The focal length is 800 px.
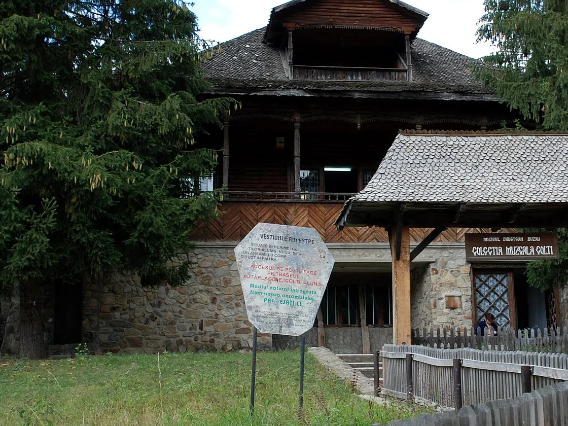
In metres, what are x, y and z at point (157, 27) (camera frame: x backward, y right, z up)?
(-18.89, -2.88, 4.28)

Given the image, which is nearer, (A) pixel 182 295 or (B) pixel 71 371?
(B) pixel 71 371

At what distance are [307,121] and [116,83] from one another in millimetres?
6209

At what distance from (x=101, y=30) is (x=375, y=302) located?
400 inches

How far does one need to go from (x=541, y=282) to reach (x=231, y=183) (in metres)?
9.50

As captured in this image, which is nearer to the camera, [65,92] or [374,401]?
[374,401]

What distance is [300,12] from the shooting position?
2355cm

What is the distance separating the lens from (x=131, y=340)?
68.1ft

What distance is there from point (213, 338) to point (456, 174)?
947cm

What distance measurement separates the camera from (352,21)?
23.4 metres

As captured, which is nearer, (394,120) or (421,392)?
(421,392)

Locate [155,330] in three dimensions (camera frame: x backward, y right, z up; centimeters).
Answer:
(-2087, -323, -297)

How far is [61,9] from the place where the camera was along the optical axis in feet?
58.1

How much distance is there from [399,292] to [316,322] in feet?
26.8

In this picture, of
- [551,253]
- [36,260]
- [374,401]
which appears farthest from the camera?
[36,260]

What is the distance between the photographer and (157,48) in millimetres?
17957

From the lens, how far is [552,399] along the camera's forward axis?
14.3 feet

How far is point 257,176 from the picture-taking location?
24228mm

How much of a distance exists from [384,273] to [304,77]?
6.18m

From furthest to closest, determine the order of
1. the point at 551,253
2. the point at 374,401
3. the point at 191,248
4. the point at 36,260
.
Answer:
1. the point at 191,248
2. the point at 36,260
3. the point at 551,253
4. the point at 374,401

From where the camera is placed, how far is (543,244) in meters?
13.3

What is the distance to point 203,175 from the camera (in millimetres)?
19082

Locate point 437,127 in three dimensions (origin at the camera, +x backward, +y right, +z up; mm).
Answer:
(-23149, 4475, 2499)
